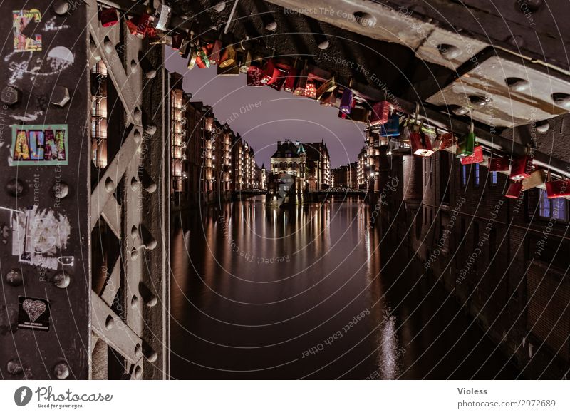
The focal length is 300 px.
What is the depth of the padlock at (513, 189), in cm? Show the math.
Endpoints: (506, 190), (521, 190)
True span ≈ 15.2 cm
Apparent span = 521 - 506 = 15 px
Distance = focal length · true span / apparent span = 300 · 15.2 / 15 = 304.0 cm
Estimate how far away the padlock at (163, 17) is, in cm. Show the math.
Endpoints: (165, 4), (160, 30)
True span ≈ 14.9 cm
Apparent span = √((165 - 160)² + (30 - 4)²) = 26 px
Distance = focal length · true span / apparent span = 300 · 14.9 / 26 = 171.9 cm
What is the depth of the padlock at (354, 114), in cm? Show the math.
Endpoints: (339, 111), (368, 116)
True span ≈ 22.4 cm
Apparent span = √((368 - 339)² + (116 - 111)²) = 29 px
Distance = focal length · true span / apparent span = 300 · 22.4 / 29 = 231.7 cm
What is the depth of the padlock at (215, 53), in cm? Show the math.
Endpoints: (217, 40), (213, 64)
True span ≈ 15.2 cm
Apparent span = √((217 - 213)² + (64 - 40)²) = 24 px
Distance = focal length · true span / apparent span = 300 · 15.2 / 24 = 190.0 cm
